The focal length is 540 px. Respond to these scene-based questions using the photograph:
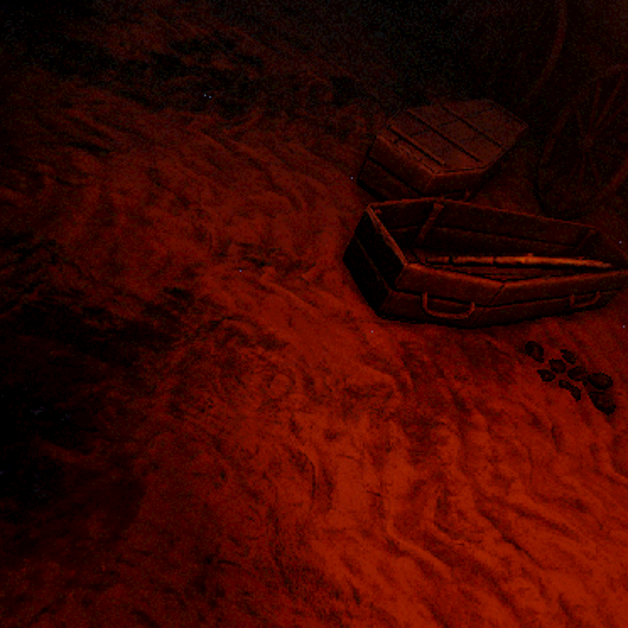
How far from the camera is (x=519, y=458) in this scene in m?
2.47

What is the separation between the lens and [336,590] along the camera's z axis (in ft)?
5.58

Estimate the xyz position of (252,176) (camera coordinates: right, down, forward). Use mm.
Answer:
(-375, -814, 3511)

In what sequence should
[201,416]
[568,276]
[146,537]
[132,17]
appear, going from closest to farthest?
1. [146,537]
2. [201,416]
3. [568,276]
4. [132,17]

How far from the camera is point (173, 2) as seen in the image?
15.3ft

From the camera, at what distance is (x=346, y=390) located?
242 cm

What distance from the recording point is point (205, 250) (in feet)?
9.22

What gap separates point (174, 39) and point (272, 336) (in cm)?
292

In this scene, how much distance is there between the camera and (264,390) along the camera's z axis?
2257 millimetres

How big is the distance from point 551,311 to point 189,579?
2805 mm

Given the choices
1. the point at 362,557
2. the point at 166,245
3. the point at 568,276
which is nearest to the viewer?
the point at 362,557

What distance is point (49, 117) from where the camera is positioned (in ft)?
10.5

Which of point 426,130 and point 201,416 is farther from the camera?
point 426,130

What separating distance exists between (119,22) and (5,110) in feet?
5.01

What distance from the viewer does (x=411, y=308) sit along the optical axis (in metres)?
2.89

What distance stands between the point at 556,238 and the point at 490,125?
122cm

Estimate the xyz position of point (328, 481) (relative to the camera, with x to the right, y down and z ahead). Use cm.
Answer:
(6, 66, 202)

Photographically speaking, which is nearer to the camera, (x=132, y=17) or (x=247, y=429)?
(x=247, y=429)

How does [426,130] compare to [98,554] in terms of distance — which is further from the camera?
[426,130]

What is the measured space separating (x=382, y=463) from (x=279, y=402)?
0.50m

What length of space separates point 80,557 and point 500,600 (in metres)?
1.49

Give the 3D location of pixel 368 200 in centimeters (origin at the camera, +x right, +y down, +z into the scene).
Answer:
(38, -74, 384)

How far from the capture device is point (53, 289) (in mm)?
2264
